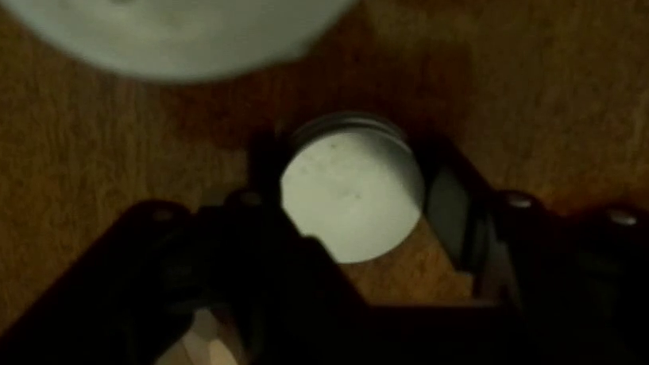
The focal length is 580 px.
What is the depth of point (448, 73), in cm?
16.1
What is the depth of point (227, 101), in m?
0.16
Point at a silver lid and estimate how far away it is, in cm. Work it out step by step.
Location: (351, 197)
Opposite edges: (317, 118), (383, 253)
Size in pixels = √((383 − 317)² + (253 − 118)²) = 150 px
Actual size ≈ 4.3 cm
Depth = focal length × actual size / size in pixels = 580 × 4.3 / 150 = 16.6 cm
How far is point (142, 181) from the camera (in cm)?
17.2
